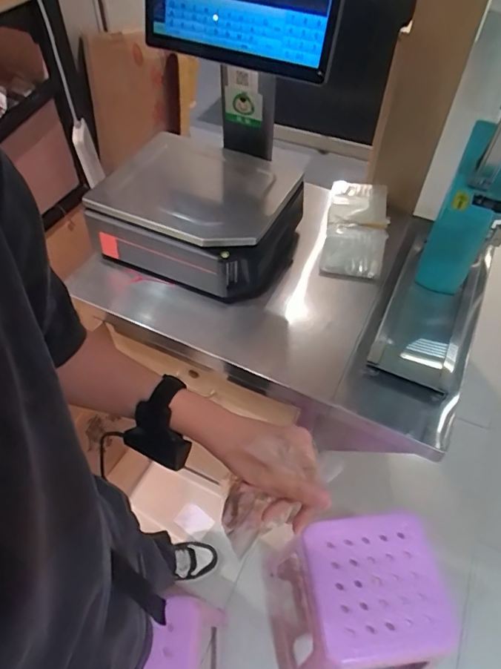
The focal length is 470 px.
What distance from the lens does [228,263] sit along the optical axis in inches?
34.39

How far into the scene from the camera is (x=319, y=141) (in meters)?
2.381

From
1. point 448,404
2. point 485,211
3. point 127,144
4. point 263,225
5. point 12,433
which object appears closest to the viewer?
point 12,433

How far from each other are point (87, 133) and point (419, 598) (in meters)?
1.338

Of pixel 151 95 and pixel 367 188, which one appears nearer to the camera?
pixel 367 188

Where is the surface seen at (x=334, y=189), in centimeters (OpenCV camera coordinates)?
(21.2, -36.5, 117.4)

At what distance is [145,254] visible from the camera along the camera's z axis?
94.2cm

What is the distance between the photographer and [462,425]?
5.465 ft

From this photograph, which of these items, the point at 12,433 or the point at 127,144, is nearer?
the point at 12,433

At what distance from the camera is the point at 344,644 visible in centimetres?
88.1

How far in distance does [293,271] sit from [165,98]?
836 mm

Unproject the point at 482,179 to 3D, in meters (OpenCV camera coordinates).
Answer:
(0.350, -0.234, 0.706)

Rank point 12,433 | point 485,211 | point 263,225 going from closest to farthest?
1. point 12,433
2. point 485,211
3. point 263,225

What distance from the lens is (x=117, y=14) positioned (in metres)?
1.305

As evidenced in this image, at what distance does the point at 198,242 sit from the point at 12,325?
1.935ft

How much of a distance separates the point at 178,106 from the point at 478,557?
1.711 metres

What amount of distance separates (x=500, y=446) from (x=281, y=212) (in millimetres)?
1178

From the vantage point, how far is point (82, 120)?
3.934 ft

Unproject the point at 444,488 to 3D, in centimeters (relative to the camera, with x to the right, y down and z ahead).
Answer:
(66.0, 52.4, 158.8)

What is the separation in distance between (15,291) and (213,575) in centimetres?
128.7

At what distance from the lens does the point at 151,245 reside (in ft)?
3.009

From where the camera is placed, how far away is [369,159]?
2.233 m

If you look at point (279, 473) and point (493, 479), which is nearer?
point (279, 473)
